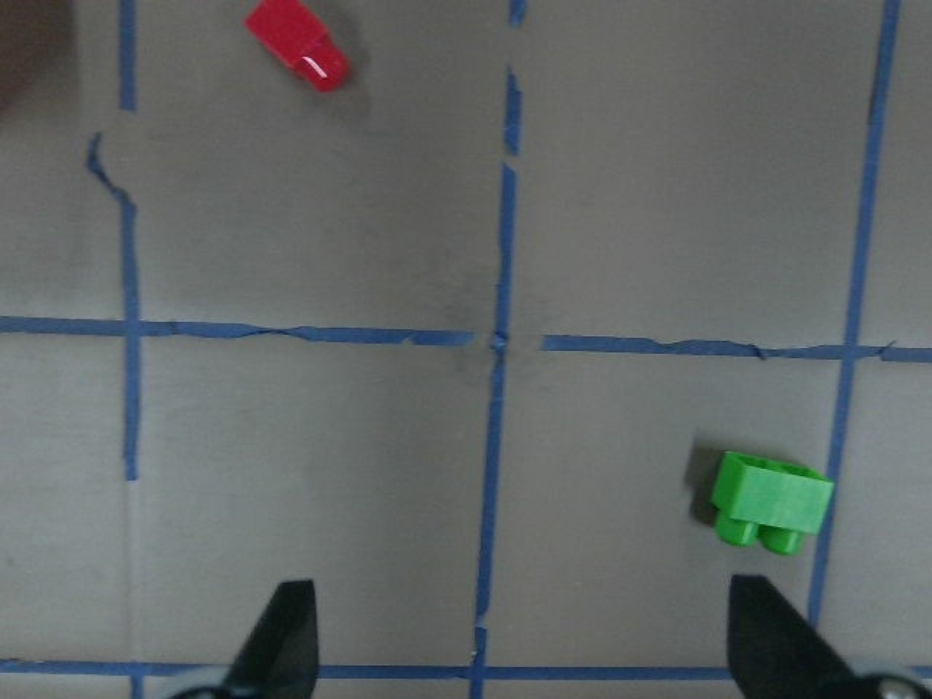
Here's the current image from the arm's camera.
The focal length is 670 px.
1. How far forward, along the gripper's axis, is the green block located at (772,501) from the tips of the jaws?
27.5 centimetres
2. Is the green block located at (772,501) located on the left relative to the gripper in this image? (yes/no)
no
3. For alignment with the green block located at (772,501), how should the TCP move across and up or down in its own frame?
18.5 centimetres to the right / 6.7 centimetres down
